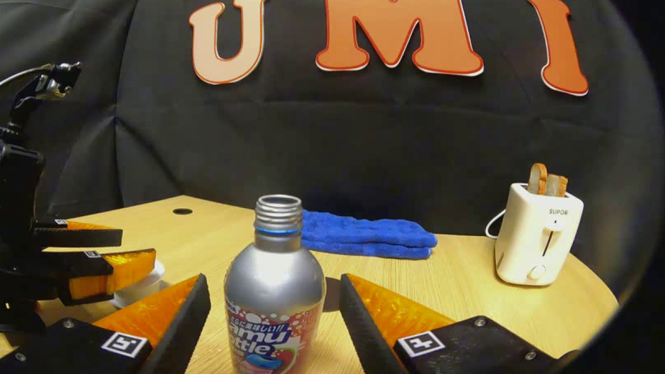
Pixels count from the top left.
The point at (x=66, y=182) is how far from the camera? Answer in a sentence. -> The point at (x=66, y=182) sits 53.0 centimetres from the camera.
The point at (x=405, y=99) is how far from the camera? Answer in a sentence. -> The point at (x=405, y=99) sits 51.5 centimetres from the camera.
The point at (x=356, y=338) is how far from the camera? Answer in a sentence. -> The point at (x=356, y=338) sits 11.0 centimetres from the camera.
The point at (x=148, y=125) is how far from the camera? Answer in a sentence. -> The point at (x=148, y=125) sits 71.9 centimetres from the camera.
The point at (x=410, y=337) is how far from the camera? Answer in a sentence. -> The point at (x=410, y=337) sits 8.3 centimetres from the camera.
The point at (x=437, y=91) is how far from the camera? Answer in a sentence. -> The point at (x=437, y=91) sits 48.9 centimetres from the camera.
